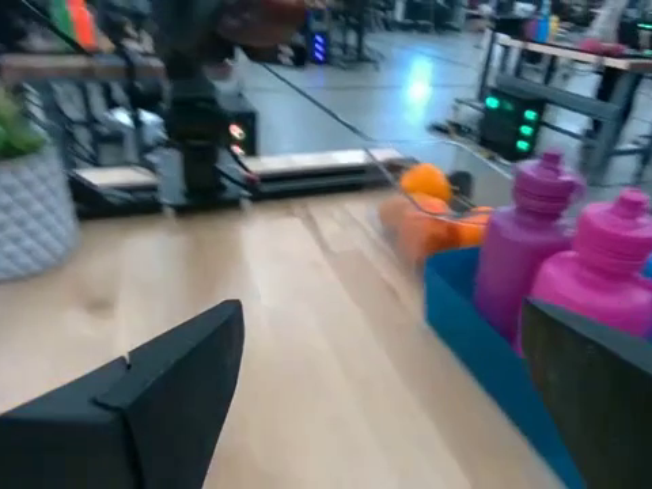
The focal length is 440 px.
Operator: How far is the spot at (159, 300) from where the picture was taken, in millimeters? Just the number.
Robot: 462
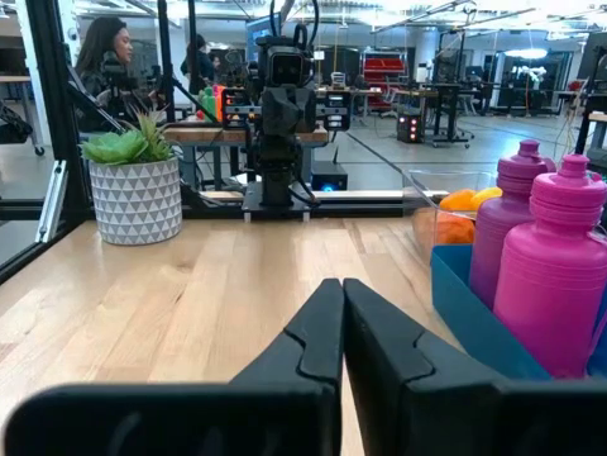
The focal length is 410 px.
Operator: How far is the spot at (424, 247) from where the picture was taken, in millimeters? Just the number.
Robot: 585
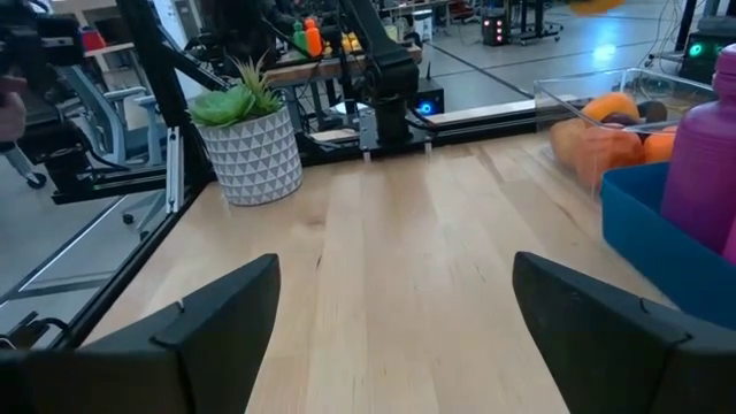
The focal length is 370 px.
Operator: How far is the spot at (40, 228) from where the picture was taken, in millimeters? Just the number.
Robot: 2639
